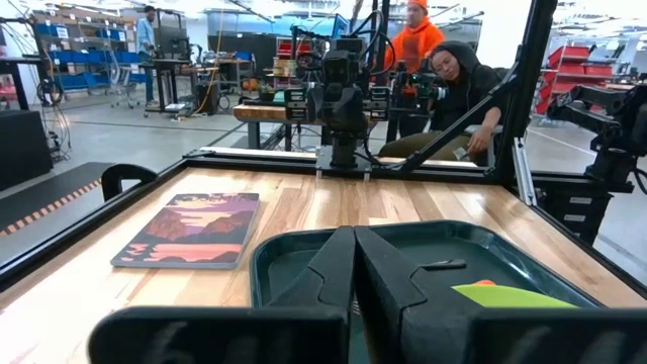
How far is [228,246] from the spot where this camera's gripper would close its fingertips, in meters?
0.370

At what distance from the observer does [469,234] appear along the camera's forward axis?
0.490 m

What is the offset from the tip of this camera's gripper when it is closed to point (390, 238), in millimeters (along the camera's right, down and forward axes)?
(85, 59, 371)

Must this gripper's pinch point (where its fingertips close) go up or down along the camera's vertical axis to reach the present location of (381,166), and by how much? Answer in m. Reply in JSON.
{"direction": "up", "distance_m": 0.061}

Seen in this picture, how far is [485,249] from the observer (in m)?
0.467

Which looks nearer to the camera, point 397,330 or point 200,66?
point 397,330

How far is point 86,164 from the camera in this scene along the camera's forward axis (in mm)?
3244

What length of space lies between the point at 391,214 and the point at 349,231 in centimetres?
49.0

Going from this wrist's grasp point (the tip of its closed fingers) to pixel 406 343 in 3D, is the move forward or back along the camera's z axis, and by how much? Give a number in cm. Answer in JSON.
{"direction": "back", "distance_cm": 5.1}

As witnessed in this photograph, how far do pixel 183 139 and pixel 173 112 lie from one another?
4.643 ft

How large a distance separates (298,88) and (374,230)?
12.26 inches

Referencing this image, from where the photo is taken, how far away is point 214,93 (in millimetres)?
5458

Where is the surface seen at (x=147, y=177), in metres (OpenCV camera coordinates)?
(-0.341, -0.014, 0.621)

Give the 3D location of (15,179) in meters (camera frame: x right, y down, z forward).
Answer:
(-2.568, -0.042, 2.682)

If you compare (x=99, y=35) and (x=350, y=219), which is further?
(x=99, y=35)

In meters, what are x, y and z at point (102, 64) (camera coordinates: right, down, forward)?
(-3.619, -1.953, 5.251)

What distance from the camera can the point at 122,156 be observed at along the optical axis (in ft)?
11.367

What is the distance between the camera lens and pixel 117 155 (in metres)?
3.494

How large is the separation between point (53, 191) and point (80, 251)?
2855 mm

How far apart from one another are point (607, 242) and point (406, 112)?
1.790m

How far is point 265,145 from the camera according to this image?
2.051 meters

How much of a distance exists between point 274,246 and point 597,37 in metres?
6.110

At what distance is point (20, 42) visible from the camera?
3403 millimetres

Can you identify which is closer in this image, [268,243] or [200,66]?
[268,243]

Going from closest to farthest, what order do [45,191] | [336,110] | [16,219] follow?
[336,110]
[16,219]
[45,191]

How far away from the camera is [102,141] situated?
155.77 inches

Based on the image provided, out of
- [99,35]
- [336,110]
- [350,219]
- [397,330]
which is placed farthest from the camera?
[99,35]
